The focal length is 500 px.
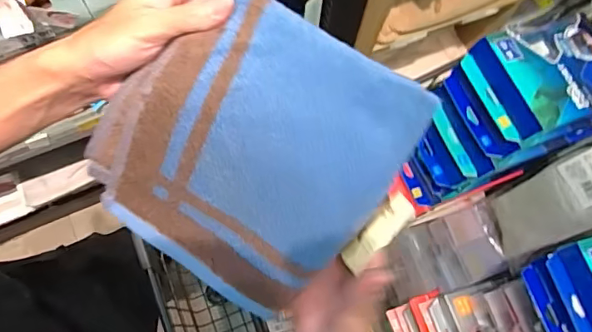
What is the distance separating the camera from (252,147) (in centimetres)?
30.1

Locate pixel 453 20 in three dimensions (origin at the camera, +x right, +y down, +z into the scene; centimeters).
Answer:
(35.6, -33.1, 117.2)

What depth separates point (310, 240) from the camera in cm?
31.3

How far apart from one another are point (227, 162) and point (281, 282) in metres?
0.094

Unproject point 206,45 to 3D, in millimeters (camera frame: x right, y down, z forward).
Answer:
(-57, -75, 311)

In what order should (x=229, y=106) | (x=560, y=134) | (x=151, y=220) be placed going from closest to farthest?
(x=229, y=106)
(x=151, y=220)
(x=560, y=134)

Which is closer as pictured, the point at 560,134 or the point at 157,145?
the point at 157,145

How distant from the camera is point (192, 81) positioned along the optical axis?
30.0 centimetres

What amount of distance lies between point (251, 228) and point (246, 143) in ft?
0.195

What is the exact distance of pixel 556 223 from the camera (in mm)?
718

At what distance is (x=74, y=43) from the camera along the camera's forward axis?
1.025 feet

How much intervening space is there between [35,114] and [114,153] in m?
0.068

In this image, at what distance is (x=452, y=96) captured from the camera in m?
0.664

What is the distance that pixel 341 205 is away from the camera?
304 millimetres

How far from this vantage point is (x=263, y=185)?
0.305 metres

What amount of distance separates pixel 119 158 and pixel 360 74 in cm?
16.9

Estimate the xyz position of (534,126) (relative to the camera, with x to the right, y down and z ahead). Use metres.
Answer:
(0.275, -0.044, 0.596)

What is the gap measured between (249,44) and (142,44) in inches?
2.71

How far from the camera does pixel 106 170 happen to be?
340 millimetres

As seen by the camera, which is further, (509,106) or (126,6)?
(509,106)

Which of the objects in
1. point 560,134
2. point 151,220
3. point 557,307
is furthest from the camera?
point 560,134

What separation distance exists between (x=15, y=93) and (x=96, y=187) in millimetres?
981

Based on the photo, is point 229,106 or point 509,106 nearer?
point 229,106
